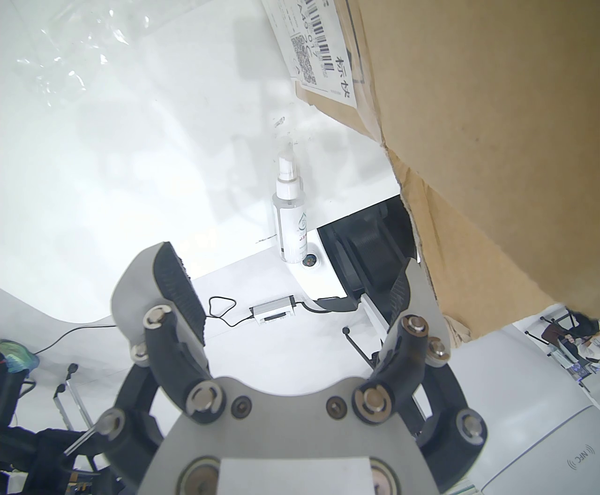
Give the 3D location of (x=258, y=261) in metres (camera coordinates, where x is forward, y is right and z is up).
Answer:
(1.188, -0.175, -0.065)

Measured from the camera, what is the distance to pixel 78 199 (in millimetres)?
227

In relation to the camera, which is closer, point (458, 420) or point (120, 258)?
point (458, 420)

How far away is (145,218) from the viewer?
258 mm

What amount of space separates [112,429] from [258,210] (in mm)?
248

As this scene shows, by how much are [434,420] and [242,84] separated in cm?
25.8

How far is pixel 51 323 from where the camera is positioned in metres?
1.135

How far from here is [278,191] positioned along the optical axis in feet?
0.807

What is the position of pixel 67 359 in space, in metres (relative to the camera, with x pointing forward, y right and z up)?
(1.348, -1.472, -0.723)

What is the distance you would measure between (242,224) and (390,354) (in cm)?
24.9

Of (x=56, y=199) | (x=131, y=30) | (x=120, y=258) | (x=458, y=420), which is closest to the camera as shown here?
(x=458, y=420)

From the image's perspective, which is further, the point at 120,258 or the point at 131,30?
the point at 120,258

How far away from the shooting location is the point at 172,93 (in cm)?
18.9

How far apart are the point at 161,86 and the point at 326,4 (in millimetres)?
177

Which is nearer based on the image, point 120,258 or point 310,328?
point 120,258

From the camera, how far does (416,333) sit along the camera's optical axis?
8.0 centimetres

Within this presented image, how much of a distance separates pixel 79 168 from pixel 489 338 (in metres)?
0.628

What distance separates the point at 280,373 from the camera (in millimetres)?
1895

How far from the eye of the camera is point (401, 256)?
760 mm

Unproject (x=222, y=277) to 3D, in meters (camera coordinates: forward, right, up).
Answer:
(1.196, -0.371, -0.149)

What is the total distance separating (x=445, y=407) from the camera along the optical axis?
0.069 meters

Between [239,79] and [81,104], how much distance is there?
13.9 cm

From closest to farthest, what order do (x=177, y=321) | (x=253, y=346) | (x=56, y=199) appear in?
(x=177, y=321) → (x=56, y=199) → (x=253, y=346)
